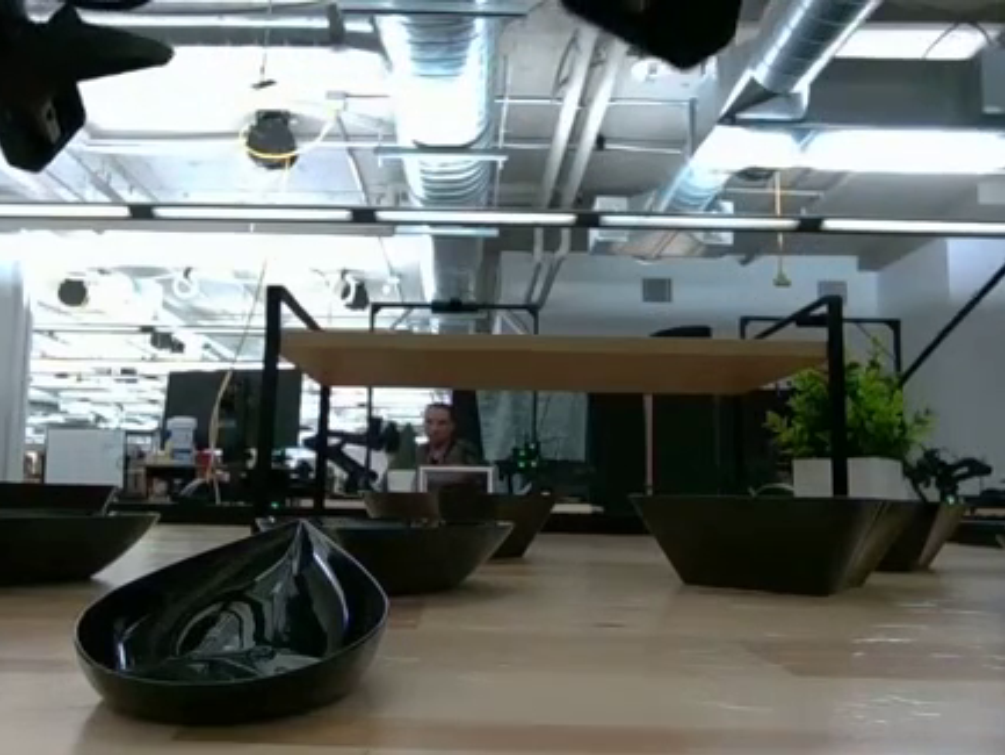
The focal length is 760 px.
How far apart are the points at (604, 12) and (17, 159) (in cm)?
31.1
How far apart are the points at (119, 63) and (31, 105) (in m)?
0.054
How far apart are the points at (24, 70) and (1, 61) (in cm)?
1.7
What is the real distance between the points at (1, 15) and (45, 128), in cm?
6.4
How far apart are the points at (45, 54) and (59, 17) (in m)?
0.031
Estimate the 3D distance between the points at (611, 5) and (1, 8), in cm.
28.4
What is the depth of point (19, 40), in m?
0.360
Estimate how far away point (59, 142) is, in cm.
41.0
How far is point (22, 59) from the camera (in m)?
0.347
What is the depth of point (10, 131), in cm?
37.7
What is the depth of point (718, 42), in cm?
22.8
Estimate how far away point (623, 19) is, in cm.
24.6
